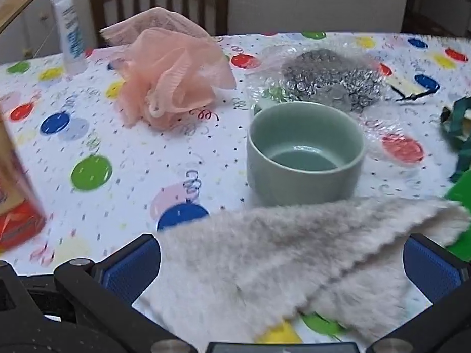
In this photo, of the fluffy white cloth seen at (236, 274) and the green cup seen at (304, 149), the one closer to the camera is the fluffy white cloth.
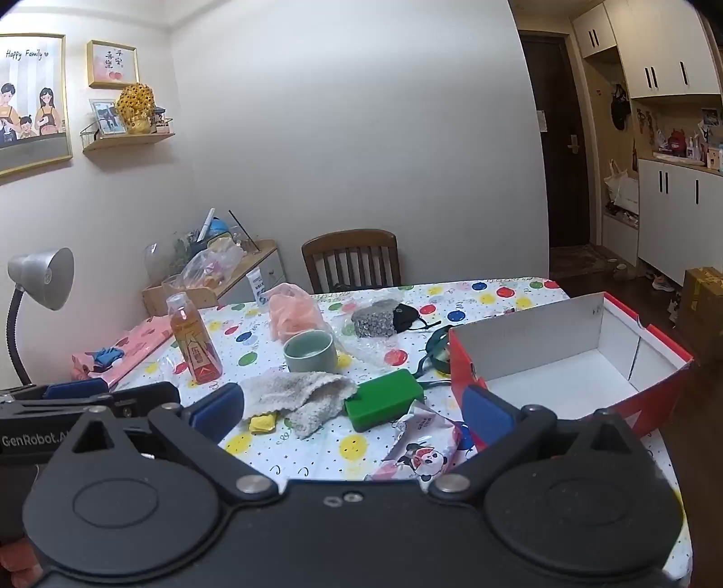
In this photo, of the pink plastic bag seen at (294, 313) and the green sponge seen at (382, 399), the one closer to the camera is the green sponge.
